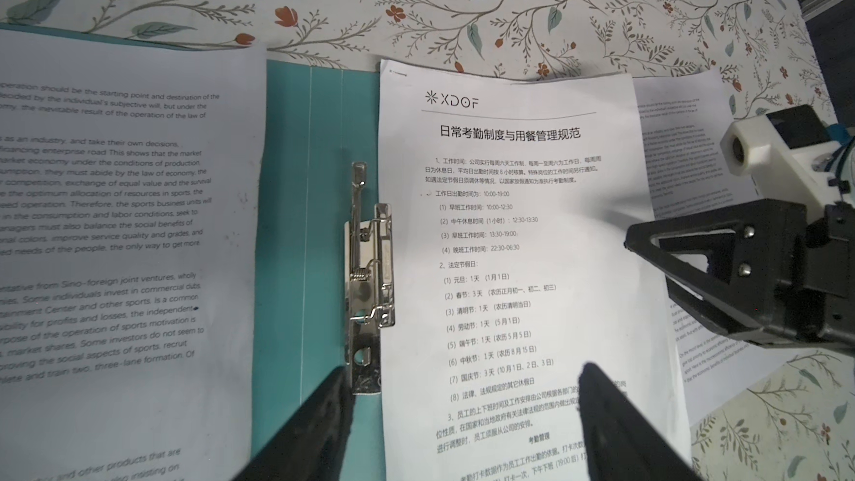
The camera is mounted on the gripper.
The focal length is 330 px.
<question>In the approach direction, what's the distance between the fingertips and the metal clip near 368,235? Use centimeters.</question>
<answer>11.9 centimeters more.</answer>
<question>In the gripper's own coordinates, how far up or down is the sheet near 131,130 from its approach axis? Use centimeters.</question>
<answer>It's 3.5 centimeters up in the gripper's frame.</answer>
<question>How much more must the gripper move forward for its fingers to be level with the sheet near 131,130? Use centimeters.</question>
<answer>The sheet near 131,130 is 12.6 centimeters ahead.</answer>
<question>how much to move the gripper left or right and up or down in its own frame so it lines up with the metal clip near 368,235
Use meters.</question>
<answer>It's 0.060 meters left and 0.029 meters down.</answer>
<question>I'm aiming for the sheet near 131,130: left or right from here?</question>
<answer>The answer is left.</answer>
